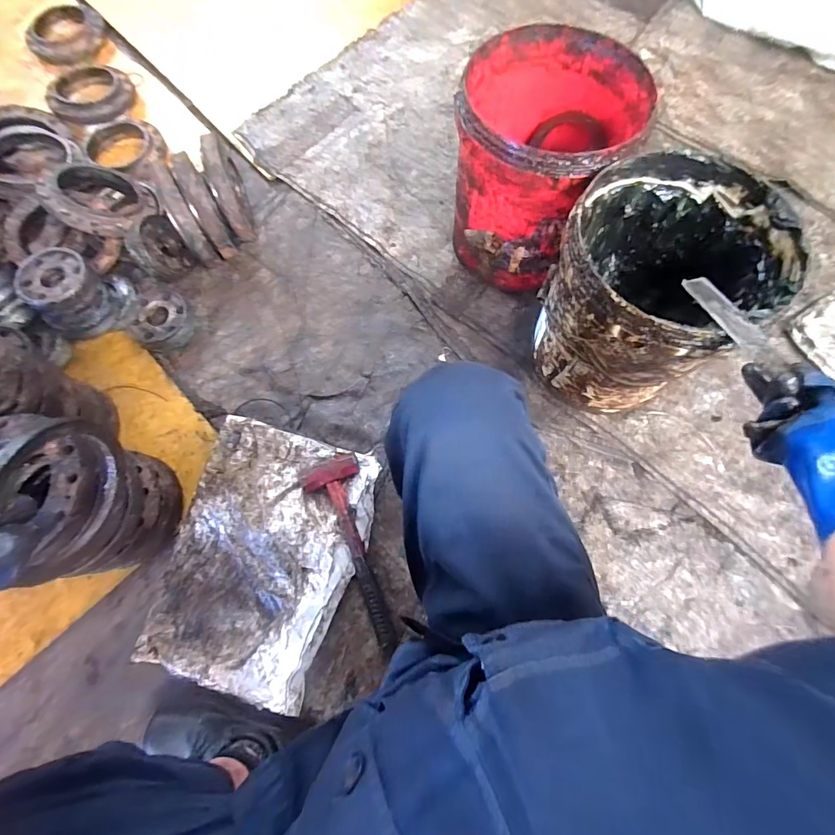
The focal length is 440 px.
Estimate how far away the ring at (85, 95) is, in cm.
105.2
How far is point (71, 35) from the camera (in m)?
1.15
